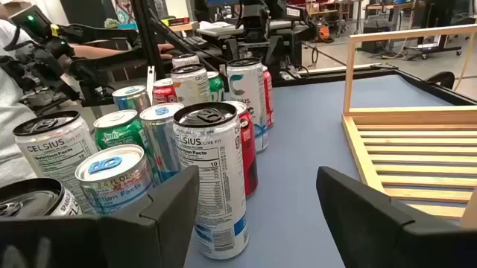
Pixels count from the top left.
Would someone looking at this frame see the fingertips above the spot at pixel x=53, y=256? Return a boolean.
True.

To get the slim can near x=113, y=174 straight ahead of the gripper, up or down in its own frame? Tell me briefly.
Go down.

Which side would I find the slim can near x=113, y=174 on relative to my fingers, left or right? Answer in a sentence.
The lateral correction needed for the slim can near x=113, y=174 is to the left.

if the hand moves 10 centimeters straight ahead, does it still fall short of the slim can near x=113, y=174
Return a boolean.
False

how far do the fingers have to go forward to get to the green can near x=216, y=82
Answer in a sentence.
The green can near x=216, y=82 lies ahead of the gripper tips, along the gripper axis, by 37.2 centimeters.

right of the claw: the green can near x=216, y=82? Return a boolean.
False

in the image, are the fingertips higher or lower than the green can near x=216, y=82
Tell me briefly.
The fingertips are lower in the image.

